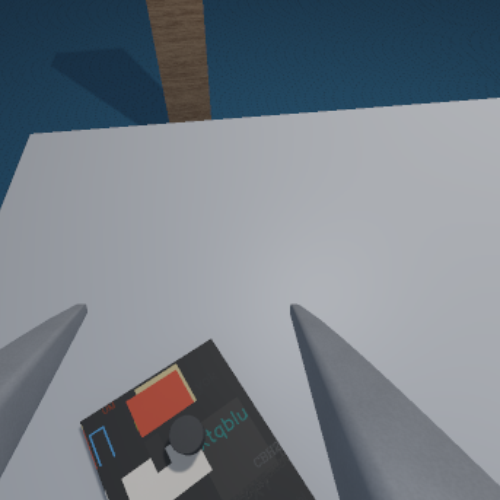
Query: Is the separation between the cylinder and the tool tip below 9cm?
Result: nope
Query: I'm the arm. In my wrist camera, how far is the book above or below where I'm pointing? (Unit: centimeters) Number only. Count down as positive.
Result: 20.0
Query: I wonder which is closer to the gripper fingertips, pixel x=391, y=203 or pixel x=44, y=494.
Result: pixel x=44, y=494
Query: Side offset from my fingertips to the book? (Unit: centimeters) Number only. Positive means right.
Result: 0.4
Query: What forward advance puts the fingertips level with the book? (Unit: centimeters) Number only.
Result: 4.2
